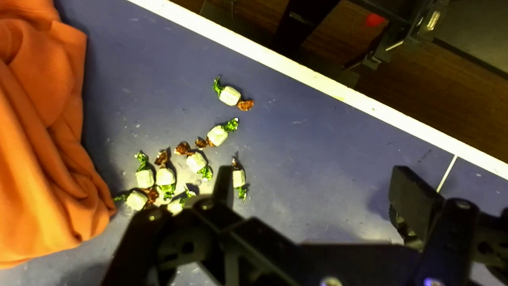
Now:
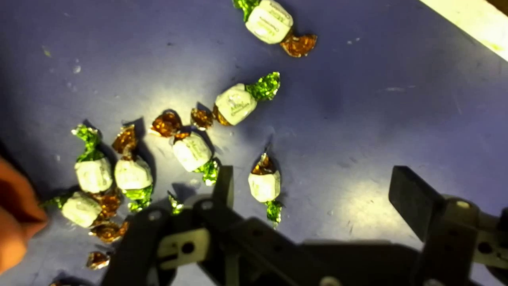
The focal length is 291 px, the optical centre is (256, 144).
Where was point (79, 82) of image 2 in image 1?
[138, 131]
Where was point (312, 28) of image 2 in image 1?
[251, 96]
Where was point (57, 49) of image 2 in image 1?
[129, 116]
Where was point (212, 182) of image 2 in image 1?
[208, 179]
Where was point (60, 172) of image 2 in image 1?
[125, 181]
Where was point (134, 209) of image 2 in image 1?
[165, 198]
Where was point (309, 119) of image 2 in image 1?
[256, 141]
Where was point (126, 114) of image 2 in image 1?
[161, 145]
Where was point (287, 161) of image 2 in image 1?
[247, 164]
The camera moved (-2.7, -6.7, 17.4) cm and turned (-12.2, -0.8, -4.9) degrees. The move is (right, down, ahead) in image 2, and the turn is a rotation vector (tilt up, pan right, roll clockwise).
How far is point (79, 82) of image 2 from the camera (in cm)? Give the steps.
In image 1: (138, 131)
Lens distortion: small
With the camera's turn undone = (138, 131) rotated by (12.2, 0.8, 4.9) degrees = (143, 57)
Disparity in x = 143 − 79 = 64 px
Pixels from centre = 143 − 256 = -113 px
Depth = (focal length × move right − pixels from centre × move ahead) ÷ disparity = (291 × (-2.7) − (-113) × 17.4) ÷ 64 = (-785.7 − (-1966.2)) ÷ 64 = 1180.5 ÷ 64 = 18.4 cm
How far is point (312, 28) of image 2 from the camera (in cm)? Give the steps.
In image 1: (251, 96)
Lens distortion: small
With the camera's turn undone = (251, 96) rotated by (12.2, 0.8, 4.9) degrees = (262, 29)
Disparity in x = 262 − 312 = -50 px
Pixels from centre = 262 − 256 = 6 px
Depth = (focal length × move right − pixels from centre × move ahead) ÷ disparity = (291 × (-2.7) − 6 × 17.4) ÷ (-50) = (-785.7 − 104.4) ÷ (-50) = -890.1 ÷ (-50) = 17.8 cm
